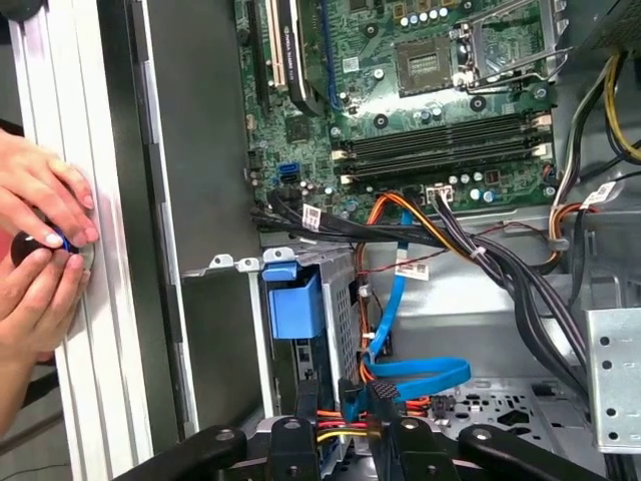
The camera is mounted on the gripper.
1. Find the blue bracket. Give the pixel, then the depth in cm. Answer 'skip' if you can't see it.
295,306, 20.7 centimeters
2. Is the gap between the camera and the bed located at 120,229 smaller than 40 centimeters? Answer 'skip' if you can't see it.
skip
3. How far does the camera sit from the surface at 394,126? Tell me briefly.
Around 32.4 centimeters.
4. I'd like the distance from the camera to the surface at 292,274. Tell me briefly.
Close to 20.2 centimeters.
